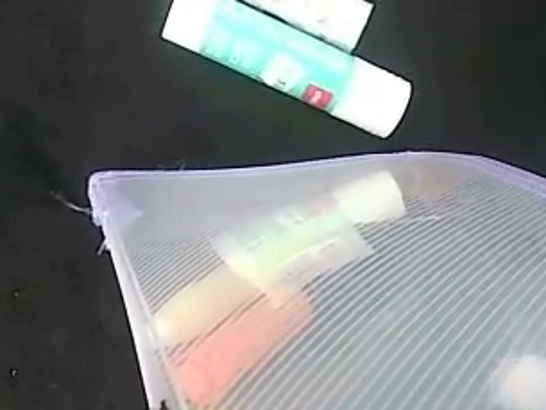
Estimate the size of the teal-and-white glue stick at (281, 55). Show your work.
Physical size ≈ 8.9 cm
Opposite edges: (172, 6), (403, 111)
Size in the image = sqrt((403 - 172)^2 + (111 - 6)^2) = 254 px
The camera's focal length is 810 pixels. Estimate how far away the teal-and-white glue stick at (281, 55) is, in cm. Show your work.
Distance = focal length * physical size / size in the image = 810 * 8.9 / 254 = 28.4 cm
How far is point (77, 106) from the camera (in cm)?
26.9
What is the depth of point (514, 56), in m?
0.291
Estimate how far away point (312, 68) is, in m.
0.289
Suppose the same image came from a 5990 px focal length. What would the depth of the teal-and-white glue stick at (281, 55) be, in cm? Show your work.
Distance = focal length * physical size / size in the image = 5990 * 8.9 / 254 = 209.9 cm
